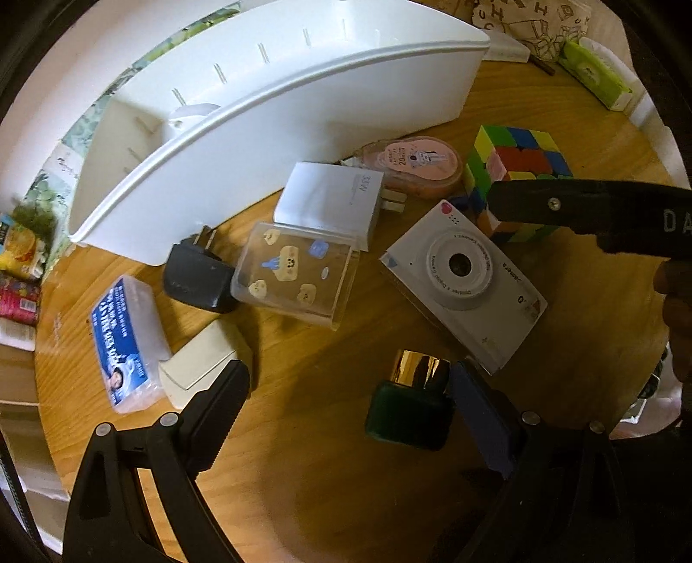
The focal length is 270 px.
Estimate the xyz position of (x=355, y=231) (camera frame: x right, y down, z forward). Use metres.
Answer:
(0.005, -0.030, 0.134)

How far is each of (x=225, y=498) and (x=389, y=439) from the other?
13.7 centimetres

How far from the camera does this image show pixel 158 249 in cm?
15.4

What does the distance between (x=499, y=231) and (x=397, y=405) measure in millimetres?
108

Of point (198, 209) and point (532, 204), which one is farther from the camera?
point (198, 209)

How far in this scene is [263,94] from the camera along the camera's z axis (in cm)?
9.5

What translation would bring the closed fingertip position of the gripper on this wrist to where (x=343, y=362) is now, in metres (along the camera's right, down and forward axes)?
(-0.001, 0.006, 0.015)

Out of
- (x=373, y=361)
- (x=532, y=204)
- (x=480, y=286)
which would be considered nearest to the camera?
(x=532, y=204)

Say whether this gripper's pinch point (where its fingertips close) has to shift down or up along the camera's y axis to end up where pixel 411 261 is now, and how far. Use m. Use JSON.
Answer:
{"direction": "up", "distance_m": 0.050}

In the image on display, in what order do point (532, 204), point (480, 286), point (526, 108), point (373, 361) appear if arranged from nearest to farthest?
point (532, 204) → point (480, 286) → point (373, 361) → point (526, 108)

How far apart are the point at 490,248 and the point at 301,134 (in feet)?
0.41

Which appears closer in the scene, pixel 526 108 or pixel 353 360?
pixel 353 360

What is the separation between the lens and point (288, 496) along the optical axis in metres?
0.13

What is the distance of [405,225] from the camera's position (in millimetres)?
161

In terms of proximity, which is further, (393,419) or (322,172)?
(322,172)

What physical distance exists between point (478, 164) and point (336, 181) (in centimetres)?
8.6

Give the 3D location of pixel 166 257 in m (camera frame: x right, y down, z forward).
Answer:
(-0.136, -0.026, 0.167)

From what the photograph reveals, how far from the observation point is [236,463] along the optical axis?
136 mm

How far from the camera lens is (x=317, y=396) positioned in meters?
0.14

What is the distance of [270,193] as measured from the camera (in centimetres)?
17.2

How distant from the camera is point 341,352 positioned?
14.7cm

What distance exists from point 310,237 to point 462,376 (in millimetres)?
98

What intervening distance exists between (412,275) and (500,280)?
4.9 cm

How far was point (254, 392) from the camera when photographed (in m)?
0.15

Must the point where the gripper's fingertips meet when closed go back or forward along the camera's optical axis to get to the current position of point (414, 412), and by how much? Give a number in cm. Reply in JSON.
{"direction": "back", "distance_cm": 3.2}

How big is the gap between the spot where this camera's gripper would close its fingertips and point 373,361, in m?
0.02

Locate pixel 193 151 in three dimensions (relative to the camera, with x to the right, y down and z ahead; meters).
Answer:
(-0.077, -0.069, 0.103)
